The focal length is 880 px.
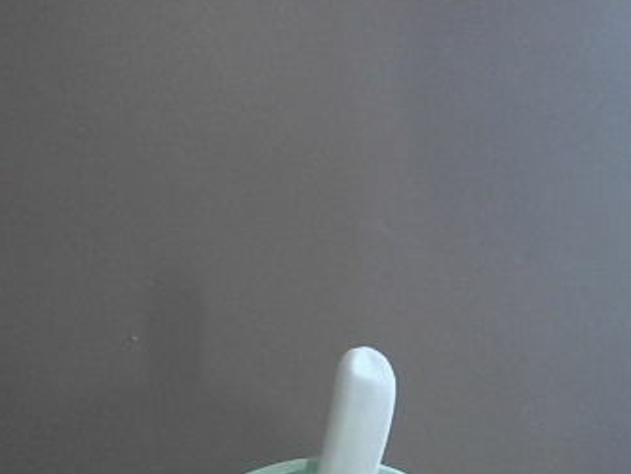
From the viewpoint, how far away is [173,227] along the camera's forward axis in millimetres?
294

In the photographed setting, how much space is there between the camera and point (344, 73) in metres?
0.336

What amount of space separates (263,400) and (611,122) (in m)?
0.207

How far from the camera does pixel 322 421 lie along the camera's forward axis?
0.986 ft

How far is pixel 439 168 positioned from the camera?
347mm

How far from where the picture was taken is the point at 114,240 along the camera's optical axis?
28.5 centimetres

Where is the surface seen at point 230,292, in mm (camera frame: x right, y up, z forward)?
(-28, -19, 298)

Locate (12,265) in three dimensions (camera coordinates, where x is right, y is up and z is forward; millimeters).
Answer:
(-91, -9, 270)

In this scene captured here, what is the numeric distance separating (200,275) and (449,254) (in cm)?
10.1

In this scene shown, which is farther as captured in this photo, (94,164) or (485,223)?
(485,223)

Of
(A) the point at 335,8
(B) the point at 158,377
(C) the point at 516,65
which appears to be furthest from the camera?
(C) the point at 516,65

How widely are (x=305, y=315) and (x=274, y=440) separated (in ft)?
0.147

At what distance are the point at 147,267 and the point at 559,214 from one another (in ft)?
0.582

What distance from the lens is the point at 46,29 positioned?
291mm

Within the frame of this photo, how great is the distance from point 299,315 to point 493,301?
8.4cm

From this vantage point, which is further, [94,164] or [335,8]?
[335,8]

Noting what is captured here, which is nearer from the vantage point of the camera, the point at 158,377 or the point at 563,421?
the point at 158,377

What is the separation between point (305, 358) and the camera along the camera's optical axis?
304 mm

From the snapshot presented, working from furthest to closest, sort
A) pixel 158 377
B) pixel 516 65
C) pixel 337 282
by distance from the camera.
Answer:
1. pixel 516 65
2. pixel 337 282
3. pixel 158 377

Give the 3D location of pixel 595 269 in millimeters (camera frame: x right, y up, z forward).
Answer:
(119, -14, 370)

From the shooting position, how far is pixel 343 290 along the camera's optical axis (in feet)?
1.036

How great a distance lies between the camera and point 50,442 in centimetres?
26.2

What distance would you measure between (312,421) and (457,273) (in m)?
0.085
